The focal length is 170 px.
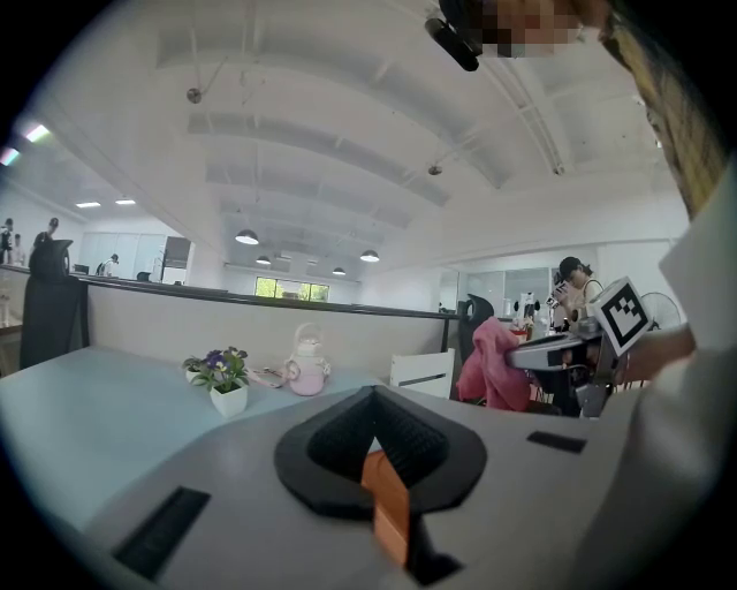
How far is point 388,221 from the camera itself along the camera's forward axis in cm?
455.8

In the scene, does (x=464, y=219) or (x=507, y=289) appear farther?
(x=507, y=289)

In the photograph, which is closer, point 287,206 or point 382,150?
point 382,150

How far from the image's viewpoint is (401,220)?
15.058 ft

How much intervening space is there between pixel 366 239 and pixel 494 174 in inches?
155.07

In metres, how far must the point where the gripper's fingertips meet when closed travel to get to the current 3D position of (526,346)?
0.214

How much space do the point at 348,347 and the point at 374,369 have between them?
0.174 meters

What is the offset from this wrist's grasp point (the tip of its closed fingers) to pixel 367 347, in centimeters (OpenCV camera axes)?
(-1.6, 17.5, 63.6)

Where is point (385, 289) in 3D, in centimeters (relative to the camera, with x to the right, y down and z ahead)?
(48.7, -18.7, 537.2)

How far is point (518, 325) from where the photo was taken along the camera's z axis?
53.87 inches

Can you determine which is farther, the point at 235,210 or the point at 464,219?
the point at 235,210

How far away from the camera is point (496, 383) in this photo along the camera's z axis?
183 millimetres

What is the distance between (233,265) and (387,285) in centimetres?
507.0

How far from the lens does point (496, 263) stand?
385.1 cm

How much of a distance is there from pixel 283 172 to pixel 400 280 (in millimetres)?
4078

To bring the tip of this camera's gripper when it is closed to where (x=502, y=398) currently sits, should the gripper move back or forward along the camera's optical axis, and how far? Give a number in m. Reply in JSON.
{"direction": "forward", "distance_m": 0.069}

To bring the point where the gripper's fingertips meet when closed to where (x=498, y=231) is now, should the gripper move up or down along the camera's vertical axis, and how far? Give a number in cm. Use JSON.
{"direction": "up", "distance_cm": 126.7}

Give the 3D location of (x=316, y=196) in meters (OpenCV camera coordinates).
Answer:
(-1.312, -2.441, 3.806)

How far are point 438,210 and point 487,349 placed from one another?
4.567m

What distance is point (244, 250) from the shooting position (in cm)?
497.2

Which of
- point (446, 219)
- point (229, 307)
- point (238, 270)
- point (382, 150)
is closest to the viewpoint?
point (229, 307)

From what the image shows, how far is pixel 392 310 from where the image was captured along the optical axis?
833mm

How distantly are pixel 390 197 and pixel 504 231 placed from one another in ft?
8.450

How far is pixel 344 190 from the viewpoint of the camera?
12.034 ft

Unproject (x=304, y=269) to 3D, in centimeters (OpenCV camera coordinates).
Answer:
(-215.5, -88.7, 549.4)

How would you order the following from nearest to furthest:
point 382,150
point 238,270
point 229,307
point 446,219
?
point 229,307 → point 382,150 → point 446,219 → point 238,270

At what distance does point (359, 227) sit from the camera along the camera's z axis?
4993 millimetres
